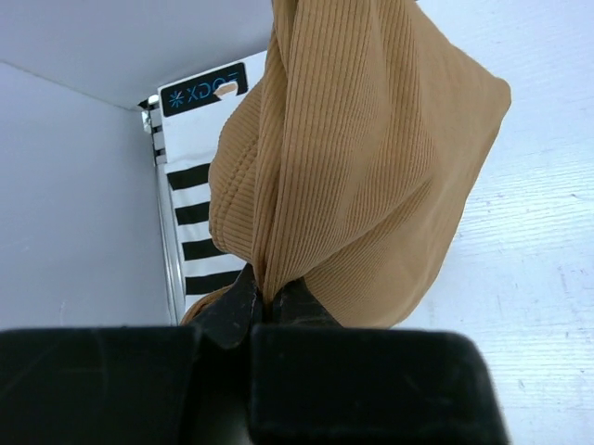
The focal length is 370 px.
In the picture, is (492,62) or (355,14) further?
(492,62)

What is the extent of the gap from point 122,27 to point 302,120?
0.310 metres

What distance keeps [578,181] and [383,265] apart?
0.808 ft

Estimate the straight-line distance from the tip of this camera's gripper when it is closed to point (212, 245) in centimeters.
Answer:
24.8

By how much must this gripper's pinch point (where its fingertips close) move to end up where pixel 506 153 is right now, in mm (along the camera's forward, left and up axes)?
(161, -191, 79)

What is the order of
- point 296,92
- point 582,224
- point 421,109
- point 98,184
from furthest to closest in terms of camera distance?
point 98,184, point 582,224, point 421,109, point 296,92

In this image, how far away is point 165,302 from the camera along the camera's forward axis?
0.466m

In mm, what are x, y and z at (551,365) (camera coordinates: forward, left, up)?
(298, -217, -116)

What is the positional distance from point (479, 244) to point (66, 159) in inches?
15.93

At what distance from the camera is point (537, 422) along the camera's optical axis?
0.991ft

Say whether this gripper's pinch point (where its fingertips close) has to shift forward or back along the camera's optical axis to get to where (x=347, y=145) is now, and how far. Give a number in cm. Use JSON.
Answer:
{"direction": "back", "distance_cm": 4.2}

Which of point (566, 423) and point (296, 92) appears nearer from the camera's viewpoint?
point (296, 92)

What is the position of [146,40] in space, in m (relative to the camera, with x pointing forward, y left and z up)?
(0.348, 0.139, 0.179)

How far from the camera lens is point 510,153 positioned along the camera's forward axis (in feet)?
1.015

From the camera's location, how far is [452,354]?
33 millimetres

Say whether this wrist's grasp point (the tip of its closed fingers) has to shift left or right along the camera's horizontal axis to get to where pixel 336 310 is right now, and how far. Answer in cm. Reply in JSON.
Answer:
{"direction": "right", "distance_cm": 2.4}

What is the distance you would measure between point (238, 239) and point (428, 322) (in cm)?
26.9

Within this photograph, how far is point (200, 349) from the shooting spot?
0.041m

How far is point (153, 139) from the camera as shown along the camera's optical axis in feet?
1.508

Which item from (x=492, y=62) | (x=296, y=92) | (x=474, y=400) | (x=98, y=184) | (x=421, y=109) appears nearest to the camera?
(x=474, y=400)

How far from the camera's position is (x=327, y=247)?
0.374ft

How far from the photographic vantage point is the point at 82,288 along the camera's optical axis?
0.358m

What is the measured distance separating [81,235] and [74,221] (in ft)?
0.053

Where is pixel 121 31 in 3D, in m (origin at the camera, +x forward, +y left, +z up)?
(0.329, 0.154, 0.178)

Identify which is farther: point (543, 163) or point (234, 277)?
point (234, 277)

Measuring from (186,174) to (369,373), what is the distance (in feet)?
1.245

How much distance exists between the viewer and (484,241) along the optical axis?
1.034ft
